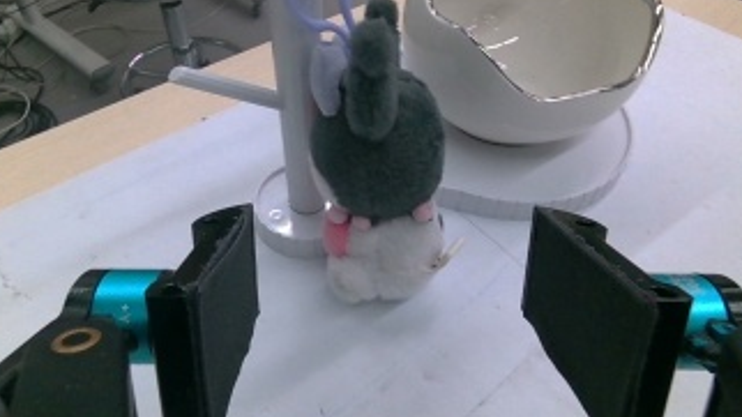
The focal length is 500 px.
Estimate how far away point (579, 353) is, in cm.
8.8
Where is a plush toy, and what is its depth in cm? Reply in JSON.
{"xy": [379, 137], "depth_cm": 18.1}
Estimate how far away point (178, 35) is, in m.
1.110
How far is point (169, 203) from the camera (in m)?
0.284
